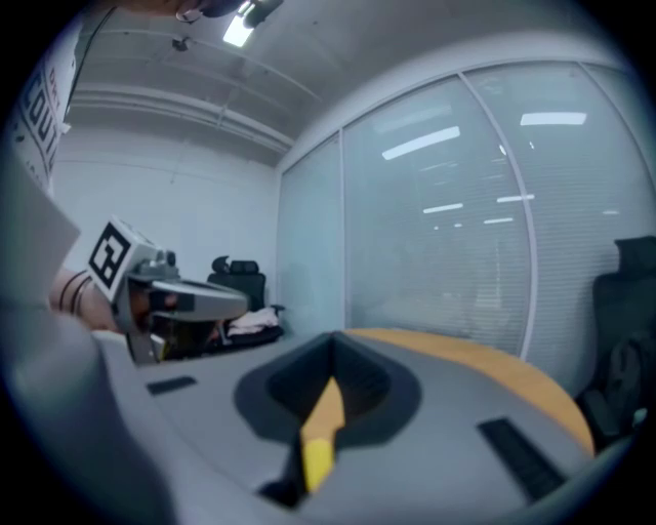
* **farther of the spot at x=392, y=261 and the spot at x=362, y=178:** The spot at x=362, y=178
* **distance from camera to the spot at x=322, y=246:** 134.3 centimetres
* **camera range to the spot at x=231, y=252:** 171.6 centimetres
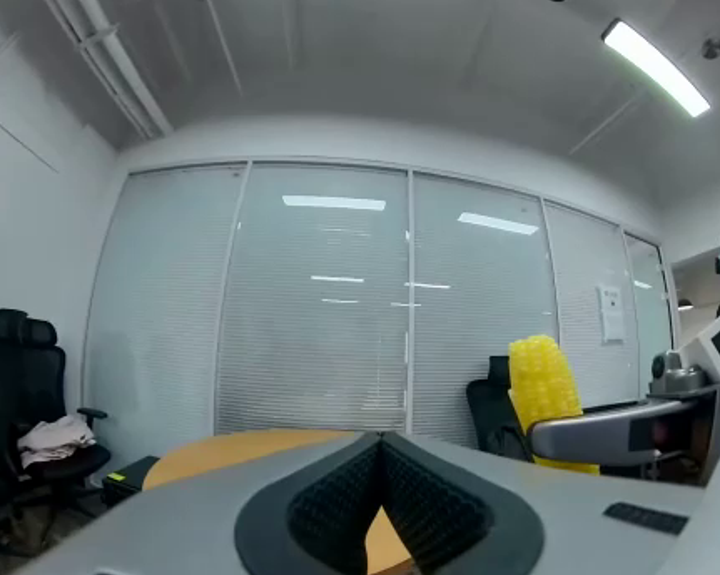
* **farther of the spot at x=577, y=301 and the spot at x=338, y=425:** The spot at x=577, y=301
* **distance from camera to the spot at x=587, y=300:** 153.9 centimetres
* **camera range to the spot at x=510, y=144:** 190.1 centimetres
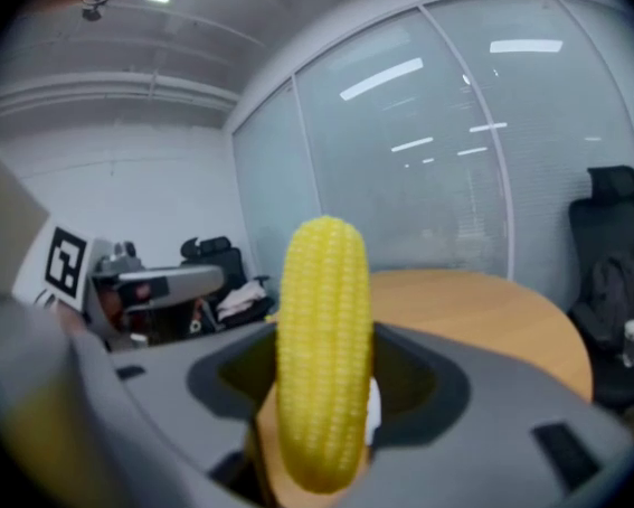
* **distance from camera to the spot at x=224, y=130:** 179.0 centimetres
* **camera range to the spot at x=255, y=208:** 170.7 centimetres
